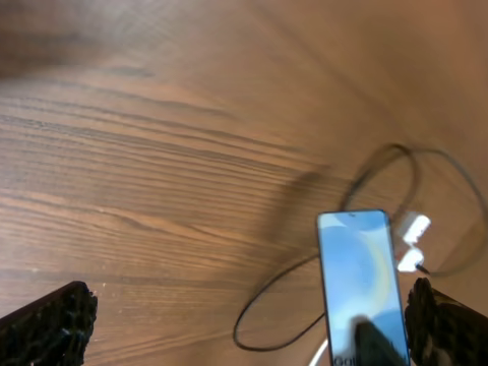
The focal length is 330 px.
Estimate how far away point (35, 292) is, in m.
0.29
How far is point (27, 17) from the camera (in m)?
0.21
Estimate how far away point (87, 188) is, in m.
0.28
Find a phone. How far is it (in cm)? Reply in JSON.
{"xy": [367, 334], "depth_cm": 31.3}
